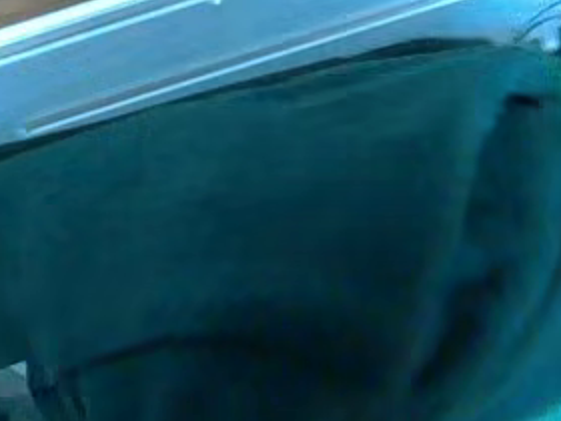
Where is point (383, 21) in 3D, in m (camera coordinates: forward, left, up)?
(0.290, -0.041, 0.079)

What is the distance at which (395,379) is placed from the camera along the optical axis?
143 millimetres

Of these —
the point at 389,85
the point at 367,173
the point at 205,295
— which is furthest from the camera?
the point at 389,85

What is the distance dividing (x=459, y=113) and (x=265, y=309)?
3.02 inches

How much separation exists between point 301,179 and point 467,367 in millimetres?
58

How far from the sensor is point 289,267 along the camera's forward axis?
0.144 meters

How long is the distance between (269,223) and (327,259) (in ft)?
0.049

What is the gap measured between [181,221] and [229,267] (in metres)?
0.015

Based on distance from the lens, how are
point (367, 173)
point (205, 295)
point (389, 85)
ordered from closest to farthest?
point (205, 295)
point (367, 173)
point (389, 85)

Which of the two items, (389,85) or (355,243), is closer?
(355,243)

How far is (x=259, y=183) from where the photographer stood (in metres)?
0.152

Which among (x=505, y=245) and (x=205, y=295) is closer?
(x=205, y=295)

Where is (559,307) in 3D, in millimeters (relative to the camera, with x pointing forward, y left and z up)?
(182, -71, -26)

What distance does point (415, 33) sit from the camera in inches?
11.48

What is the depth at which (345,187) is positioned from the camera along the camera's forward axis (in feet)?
0.513

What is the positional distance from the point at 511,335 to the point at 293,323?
0.203 feet

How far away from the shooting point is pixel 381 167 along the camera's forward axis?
0.528 feet

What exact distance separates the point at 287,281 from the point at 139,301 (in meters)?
0.032

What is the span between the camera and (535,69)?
201mm

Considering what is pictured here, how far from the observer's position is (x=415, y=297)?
0.152 meters

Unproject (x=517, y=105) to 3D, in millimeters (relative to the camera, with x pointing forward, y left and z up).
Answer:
(191, -62, 28)

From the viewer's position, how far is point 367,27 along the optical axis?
288mm
